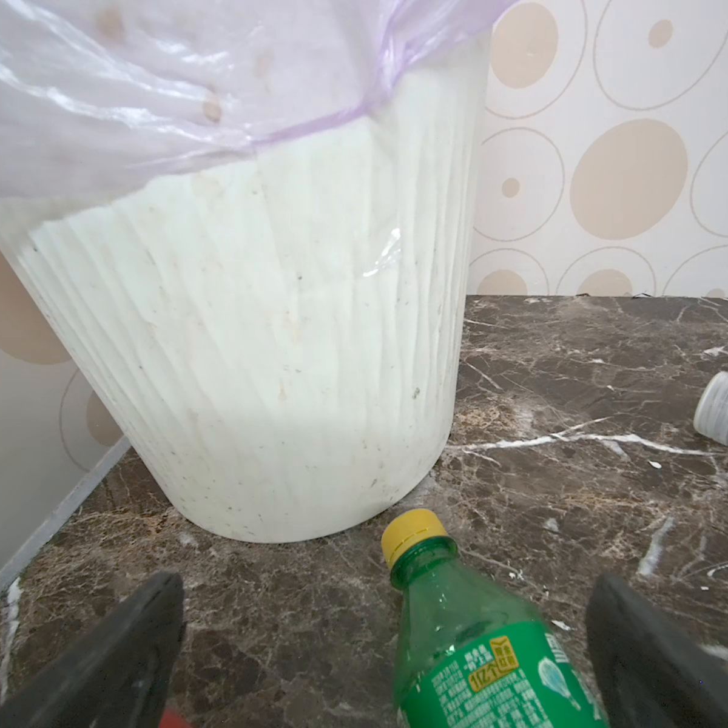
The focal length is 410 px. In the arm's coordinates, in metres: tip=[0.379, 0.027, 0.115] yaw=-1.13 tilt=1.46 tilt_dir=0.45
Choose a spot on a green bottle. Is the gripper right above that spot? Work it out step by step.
Green bottle: at (481, 663)
Where the gripper would land: (397, 720)
Offset right in the picture ~ 0.028 m
Offset up in the picture ~ 0.007 m
Picture right, in the arm's axes = (cos(yaw), sin(yaw)) = (cos(-1.13), sin(-1.13)) = (0.427, -0.904)
Picture up, in the arm's axes = (-sin(yaw), cos(yaw)) = (0.904, 0.427)
Move = offset right * picture right + offset up * picture up = 0.028 * (0.427, -0.904) + 0.007 * (0.904, 0.427) = (0.018, -0.022) m
Goal = tip + move = (0.379, 0.027) + (0.018, -0.022) = (0.397, 0.005) m
Length of the move = sqrt(0.018**2 + (-0.022)**2) = 0.028 m
Lined up (within 0.02 m)? 0.028 >= 0.02, so no
